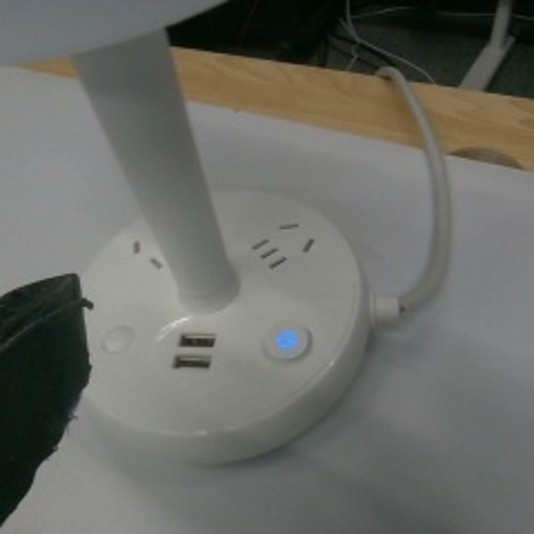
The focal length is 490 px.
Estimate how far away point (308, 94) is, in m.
0.36
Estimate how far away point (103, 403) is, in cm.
16.1
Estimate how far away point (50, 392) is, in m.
0.07
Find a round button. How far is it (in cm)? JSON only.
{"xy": [285, 343], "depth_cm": 16.3}
